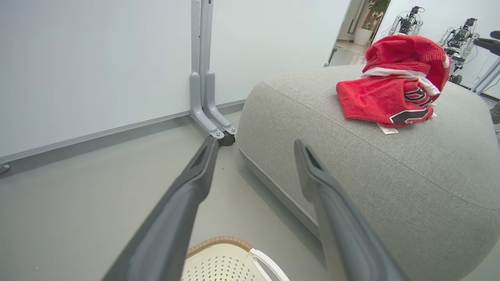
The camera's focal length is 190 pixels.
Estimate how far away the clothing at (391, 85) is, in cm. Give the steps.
Physical size ≈ 16.5 cm
Opposite edges: (383, 125), (402, 34)
Apparent size = √((402 − 383)² + (125 − 34)²) = 93 px
Distance from the camera = focal length × physical size ÷ apparent size = 190 × 16.5 ÷ 93 = 33.7 cm
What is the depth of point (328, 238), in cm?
6.5
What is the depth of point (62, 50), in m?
0.436
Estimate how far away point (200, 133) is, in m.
0.786
